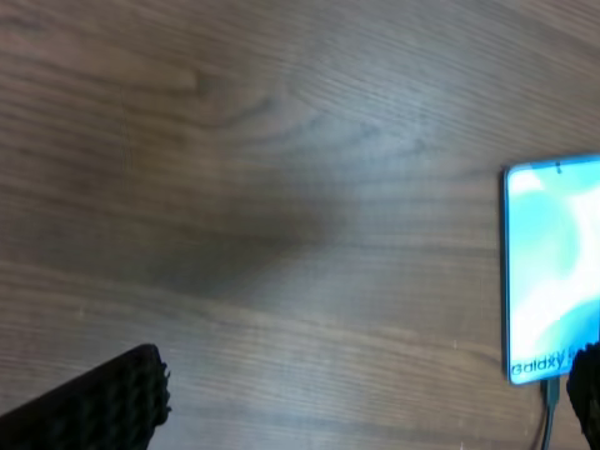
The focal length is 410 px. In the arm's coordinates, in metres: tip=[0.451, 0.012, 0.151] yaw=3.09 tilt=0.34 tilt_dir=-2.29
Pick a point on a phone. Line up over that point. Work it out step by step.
Phone: pixel (555, 189)
Where the gripper would land: (304, 234)
Gap right in the image ≈ 0.160 m
Gap up in the image ≈ 0.026 m
Image right, in the arm's axes = (cos(yaw), sin(yaw)) = (cos(3.09), sin(3.09)) = (-0.999, 0.052)
Image up, in the arm's axes = (-sin(yaw), cos(yaw)) = (-0.052, -0.999)
Move = gap right × image right + gap up × image up = 0.160 × (-0.999, 0.052) + 0.026 × (-0.052, -0.999) = (-0.161, -0.018) m
Goal = tip + move = (0.451, 0.012) + (-0.161, -0.018) = (0.290, -0.006) m
Distance to move = √((-0.161)² + (-0.018)²) = 0.162 m
Already lined up (within 0.02 m)? 0.162 ≥ 0.02, so no
